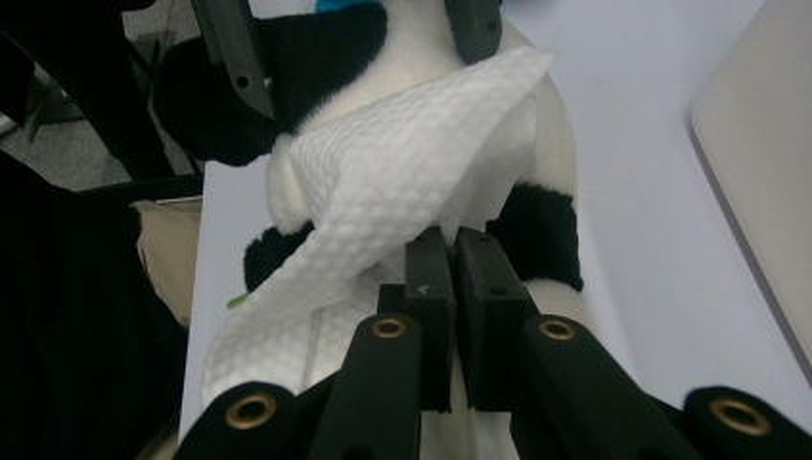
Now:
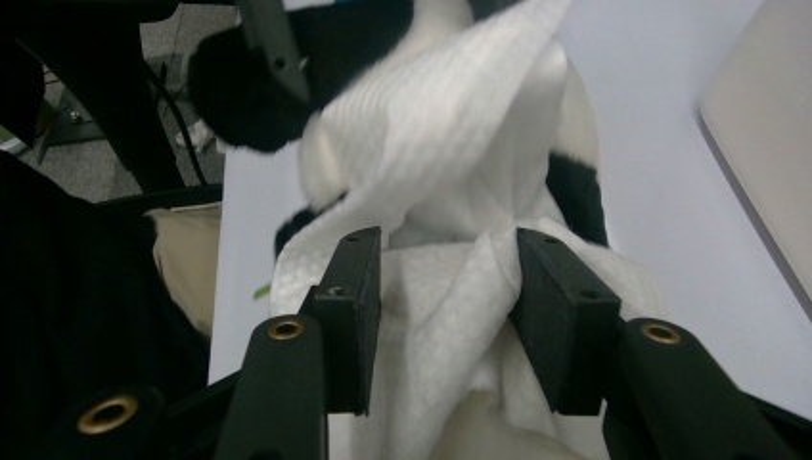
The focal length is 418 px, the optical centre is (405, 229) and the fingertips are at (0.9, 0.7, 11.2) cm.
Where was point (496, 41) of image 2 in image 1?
[466, 96]
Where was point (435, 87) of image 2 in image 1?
[394, 140]
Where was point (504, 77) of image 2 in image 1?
[467, 136]
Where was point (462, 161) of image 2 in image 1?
[413, 220]
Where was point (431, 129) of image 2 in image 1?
[383, 185]
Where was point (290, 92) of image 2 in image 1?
[256, 111]
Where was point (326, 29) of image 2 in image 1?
[296, 45]
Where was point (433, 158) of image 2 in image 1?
[382, 215]
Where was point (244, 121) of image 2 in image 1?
[212, 135]
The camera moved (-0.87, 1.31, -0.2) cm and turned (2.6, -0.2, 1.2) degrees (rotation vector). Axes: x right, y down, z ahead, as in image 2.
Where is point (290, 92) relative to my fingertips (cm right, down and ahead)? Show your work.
Same point in image 1: (256, 111)
Lens distortion: small
With the camera's turn undone = (256, 111) rotated by (-2.6, 0.2, -1.2) degrees = (257, 134)
Disparity in y = 134 - 92 = 42 px
Pixels from centre = 134 - 229 = -95 px
Depth = (focal length · move down - pixels from centre · move ahead) / disparity = (418 · 1.31 - (-95) · (-0.2)) / 42 = (547.58 - 19) / 42 = 528.58 / 42 = 12.6 cm
Right of the camera = (x - centre x) · depth / focal length = (290 - 405) · 12.6 / 418 = -3.5 cm
Down from the camera = (y - centre y) · depth / focal length = (92 - 229) · 12.6 / 418 = -4.1 cm
Offset = (right, down, depth) - fingertips = (-3.5, -4.1, 12.6) - (0.9, 0.7, 11.2) = (-4.4, -4.8, 1.4) cm
Is that point where the fingertips would close? no
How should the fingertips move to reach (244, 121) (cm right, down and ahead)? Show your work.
Same point in image 1: (212, 135)
Lens distortion: small
With the camera's turn undone = (212, 135) rotated by (-2.6, 0.2, -1.2) degrees = (214, 159)
Disparity in y = 159 - 121 = 38 px
Pixels from centre = 159 - 229 = -70 px
Depth = (focal length · move down - pixels from centre · move ahead) / disparity = (418 · 1.31 - (-70) · (-0.2)) / 38 = (547.58 - 14) / 38 = 533.58 / 38 = 14.0 cm
Right of the camera = (x - centre x) · depth / focal length = (244 - 405) · 14.0 / 418 = -5.4 cm
Down from the camera = (y - centre y) · depth / focal length = (121 - 229) · 14.0 / 418 = -3.6 cm
Offset = (right, down, depth) - fingertips = (-5.4, -3.6, 14.0) - (0.9, 0.7, 11.2) = (-6.3, -4.3, 2.8) cm
Is that point where the fingertips would close? no
